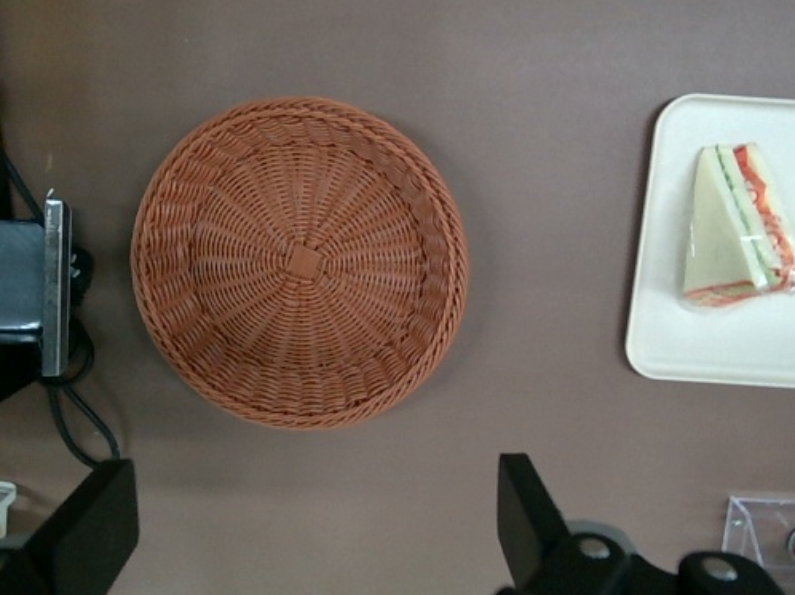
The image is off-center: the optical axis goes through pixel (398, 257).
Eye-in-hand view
### In centimetres, what is the displacement from the camera's optical center to the sandwich? Use the axes x right, y down, z forward.
[27.6, -0.1, 49.9]

